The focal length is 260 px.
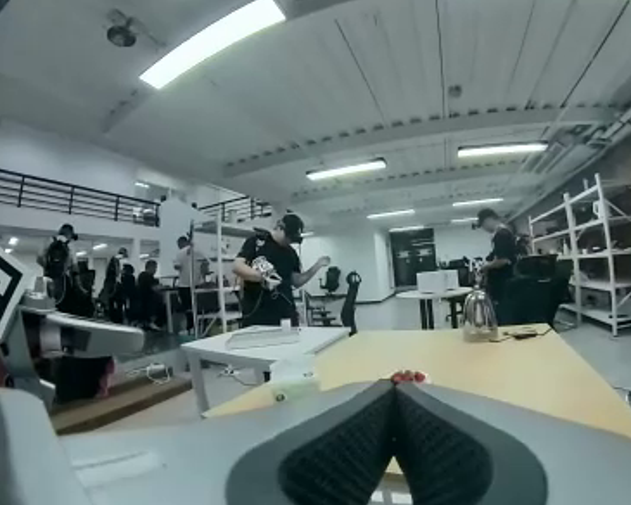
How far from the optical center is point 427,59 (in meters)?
1.82

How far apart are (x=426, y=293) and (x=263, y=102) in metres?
2.80

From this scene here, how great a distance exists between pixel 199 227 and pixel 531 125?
14.750ft

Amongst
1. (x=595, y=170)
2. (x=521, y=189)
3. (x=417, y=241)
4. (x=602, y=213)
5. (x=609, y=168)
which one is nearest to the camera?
(x=602, y=213)

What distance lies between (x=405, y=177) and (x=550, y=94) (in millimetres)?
2831

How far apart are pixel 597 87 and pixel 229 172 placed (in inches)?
196.92

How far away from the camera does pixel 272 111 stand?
2767mm

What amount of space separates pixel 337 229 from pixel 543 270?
14.905 ft

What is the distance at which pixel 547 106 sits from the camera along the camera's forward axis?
199.3 cm

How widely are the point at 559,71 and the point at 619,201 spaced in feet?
6.77

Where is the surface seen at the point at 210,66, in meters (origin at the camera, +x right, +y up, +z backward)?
(-1.001, 1.566, -2.043)

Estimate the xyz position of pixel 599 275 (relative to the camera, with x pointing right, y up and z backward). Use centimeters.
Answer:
(406.7, -36.1, -235.6)

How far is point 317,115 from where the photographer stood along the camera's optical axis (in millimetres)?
2816

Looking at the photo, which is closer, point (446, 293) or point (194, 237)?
point (446, 293)

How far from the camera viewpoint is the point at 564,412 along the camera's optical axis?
316 mm

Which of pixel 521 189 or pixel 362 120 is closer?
pixel 362 120

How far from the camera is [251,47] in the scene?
1.86m

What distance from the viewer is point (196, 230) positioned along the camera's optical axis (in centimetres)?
379.1

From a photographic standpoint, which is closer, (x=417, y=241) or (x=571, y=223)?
(x=571, y=223)

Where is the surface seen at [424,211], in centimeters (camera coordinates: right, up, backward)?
(206.9, 80.9, -470.5)

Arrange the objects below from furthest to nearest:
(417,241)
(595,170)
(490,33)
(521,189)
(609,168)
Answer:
(417,241) > (521,189) > (595,170) > (609,168) > (490,33)

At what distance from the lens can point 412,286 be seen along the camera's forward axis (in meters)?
5.36

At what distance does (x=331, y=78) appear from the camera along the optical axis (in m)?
2.22
